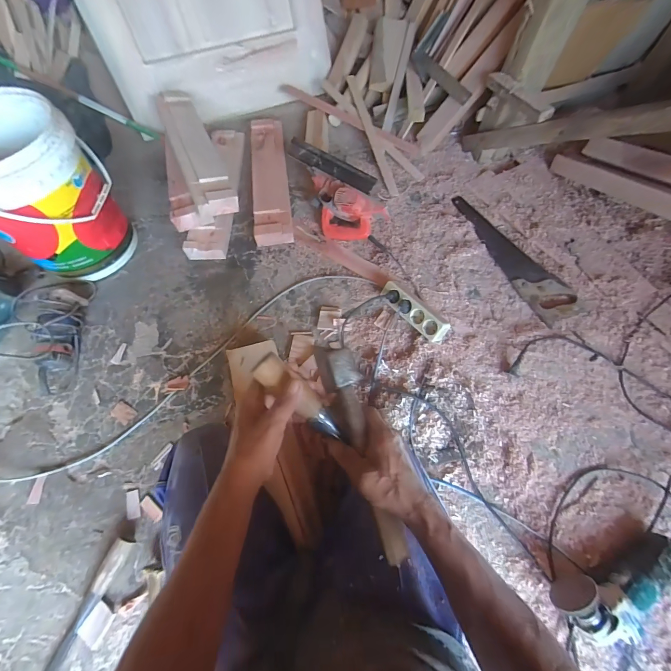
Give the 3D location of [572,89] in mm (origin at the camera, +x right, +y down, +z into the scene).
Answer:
(812, -842, 1110)

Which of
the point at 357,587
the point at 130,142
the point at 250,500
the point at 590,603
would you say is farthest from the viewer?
the point at 130,142

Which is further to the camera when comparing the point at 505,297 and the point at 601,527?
the point at 505,297

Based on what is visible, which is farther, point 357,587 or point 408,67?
point 408,67

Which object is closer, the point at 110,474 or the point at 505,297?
the point at 110,474

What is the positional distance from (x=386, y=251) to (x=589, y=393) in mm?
633

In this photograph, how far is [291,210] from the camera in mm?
1066

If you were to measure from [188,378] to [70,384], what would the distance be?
0.302m

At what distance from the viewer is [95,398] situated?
0.809m

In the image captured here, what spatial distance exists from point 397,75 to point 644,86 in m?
0.845

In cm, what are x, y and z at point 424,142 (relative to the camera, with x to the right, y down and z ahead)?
(31.6, -68.7, 115.5)

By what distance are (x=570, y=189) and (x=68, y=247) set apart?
1.469m

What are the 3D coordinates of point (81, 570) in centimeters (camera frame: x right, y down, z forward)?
(-50.8, 46.9, 64.9)

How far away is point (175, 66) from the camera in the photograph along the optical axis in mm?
1134

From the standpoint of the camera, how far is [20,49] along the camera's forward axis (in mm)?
1044

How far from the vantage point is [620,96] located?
3.902 ft

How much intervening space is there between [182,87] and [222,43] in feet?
0.677

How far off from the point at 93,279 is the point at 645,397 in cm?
148.5

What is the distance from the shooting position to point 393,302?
33.60 inches

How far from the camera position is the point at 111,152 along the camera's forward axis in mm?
1198

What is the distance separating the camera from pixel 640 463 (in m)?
0.739

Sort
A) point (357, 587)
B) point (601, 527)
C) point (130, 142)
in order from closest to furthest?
1. point (357, 587)
2. point (601, 527)
3. point (130, 142)

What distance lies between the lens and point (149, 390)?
0.814 meters
